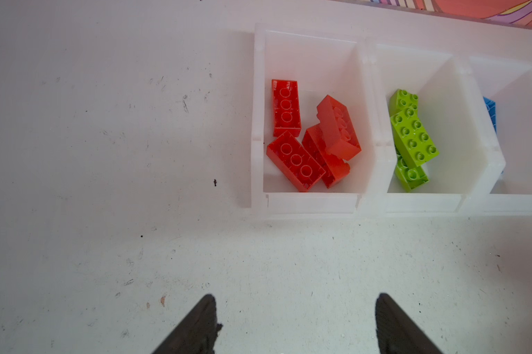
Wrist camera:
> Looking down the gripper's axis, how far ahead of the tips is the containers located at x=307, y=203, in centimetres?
13.0 cm
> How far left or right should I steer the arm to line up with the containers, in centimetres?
1.3 cm to the right
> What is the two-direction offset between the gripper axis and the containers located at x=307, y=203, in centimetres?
1.3 cm to the right / 3.6 cm down
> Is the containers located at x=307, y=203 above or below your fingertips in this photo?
above
